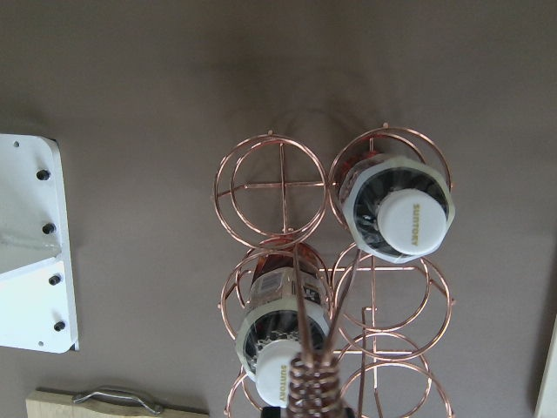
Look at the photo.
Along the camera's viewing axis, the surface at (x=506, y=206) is 40.0cm out.
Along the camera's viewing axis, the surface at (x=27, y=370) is 51.9cm out.
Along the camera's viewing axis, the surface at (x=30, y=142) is 41.8cm out.
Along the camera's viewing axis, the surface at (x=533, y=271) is 41.4cm out.
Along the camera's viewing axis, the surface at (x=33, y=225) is 44.2cm out.
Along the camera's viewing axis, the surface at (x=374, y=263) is 42.6cm out.
